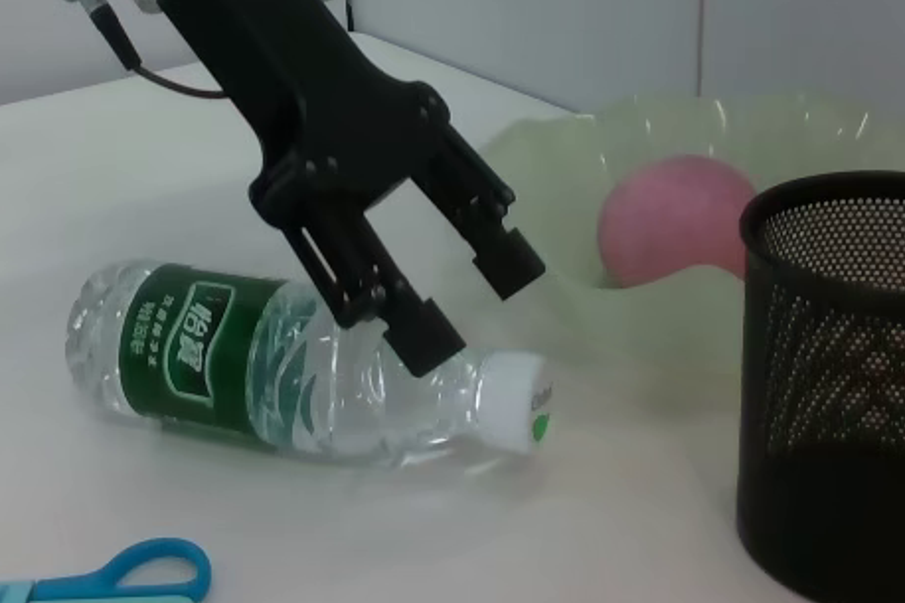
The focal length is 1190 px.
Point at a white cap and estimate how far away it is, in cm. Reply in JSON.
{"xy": [514, 390], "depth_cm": 39.4}
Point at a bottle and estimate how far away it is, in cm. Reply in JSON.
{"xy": [172, 343], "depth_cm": 42.7}
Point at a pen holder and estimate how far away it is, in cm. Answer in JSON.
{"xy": [840, 380], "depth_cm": 31.7}
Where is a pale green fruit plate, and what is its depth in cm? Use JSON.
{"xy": [564, 165], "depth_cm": 57.8}
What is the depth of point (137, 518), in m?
0.41
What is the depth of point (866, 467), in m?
0.32
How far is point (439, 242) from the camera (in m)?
0.60
